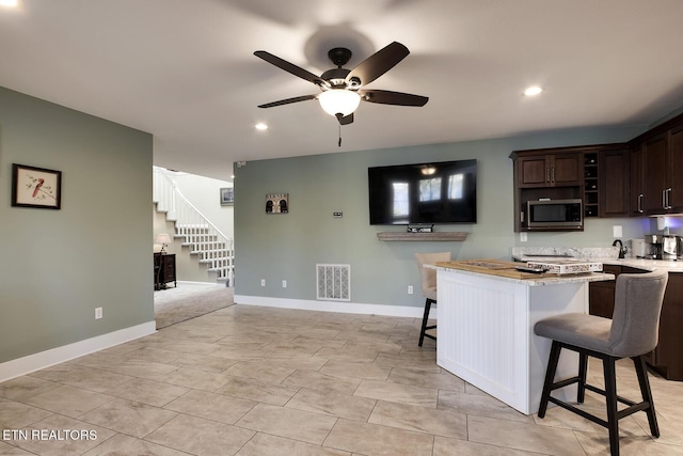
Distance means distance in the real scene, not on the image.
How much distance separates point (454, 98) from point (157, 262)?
670cm

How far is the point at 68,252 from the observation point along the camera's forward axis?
331 centimetres

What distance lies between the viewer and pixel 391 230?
16.3 ft

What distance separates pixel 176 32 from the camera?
205 centimetres

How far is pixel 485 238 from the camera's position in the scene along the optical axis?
4520 millimetres

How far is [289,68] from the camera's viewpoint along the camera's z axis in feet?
6.43

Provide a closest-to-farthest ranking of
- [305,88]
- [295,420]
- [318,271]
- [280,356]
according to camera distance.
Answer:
[295,420], [305,88], [280,356], [318,271]

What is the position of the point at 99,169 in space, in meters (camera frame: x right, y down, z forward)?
(-2.65, -0.64, 3.62)

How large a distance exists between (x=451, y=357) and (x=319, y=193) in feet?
10.5

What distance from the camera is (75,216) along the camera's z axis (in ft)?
11.1

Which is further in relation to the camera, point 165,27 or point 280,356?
point 280,356

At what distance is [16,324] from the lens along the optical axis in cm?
290

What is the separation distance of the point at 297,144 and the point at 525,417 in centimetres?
397

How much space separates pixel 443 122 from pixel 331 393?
302 centimetres

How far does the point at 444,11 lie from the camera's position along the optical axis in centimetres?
187

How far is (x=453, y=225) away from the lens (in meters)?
4.65

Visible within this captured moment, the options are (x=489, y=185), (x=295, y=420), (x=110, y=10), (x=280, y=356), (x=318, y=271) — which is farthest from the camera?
(x=318, y=271)

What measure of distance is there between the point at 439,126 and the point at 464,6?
213 cm

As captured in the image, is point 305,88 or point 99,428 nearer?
point 99,428

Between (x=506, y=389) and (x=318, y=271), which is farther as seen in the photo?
(x=318, y=271)

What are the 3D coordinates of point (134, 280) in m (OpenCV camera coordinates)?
(-2.49, 0.63, 3.99)

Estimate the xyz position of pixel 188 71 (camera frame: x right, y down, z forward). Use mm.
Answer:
(-1173, -1201, 2527)

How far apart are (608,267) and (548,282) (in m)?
1.93
